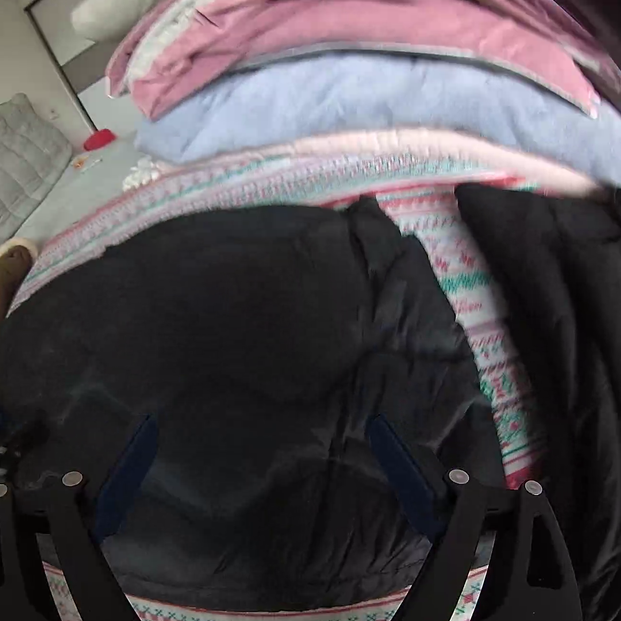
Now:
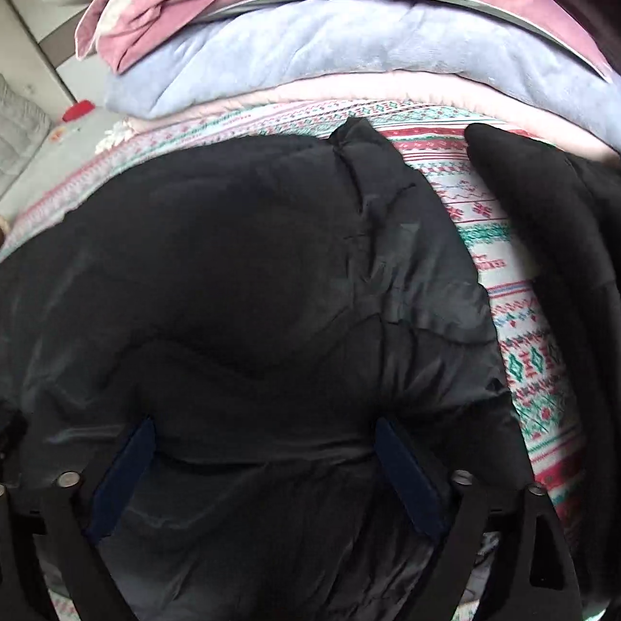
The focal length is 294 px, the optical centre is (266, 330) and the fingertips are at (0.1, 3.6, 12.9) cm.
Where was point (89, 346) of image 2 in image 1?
[120, 369]
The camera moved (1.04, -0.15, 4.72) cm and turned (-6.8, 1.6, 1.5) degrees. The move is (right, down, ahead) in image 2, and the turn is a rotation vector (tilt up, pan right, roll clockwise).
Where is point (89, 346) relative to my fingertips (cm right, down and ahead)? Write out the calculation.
Match in image 1: (120, 369)
Lens distortion: too large to triangulate
Estimated depth: about 16.3 cm
Right of the camera: about -11.2 cm
Down from the camera: about 1.1 cm
From the fingertips = (right, down, depth) - fingertips = (-11.2, 1.1, 16.3) - (0.1, 3.6, 12.9) = (-11.3, -2.5, 3.4) cm
Between the fingers? no
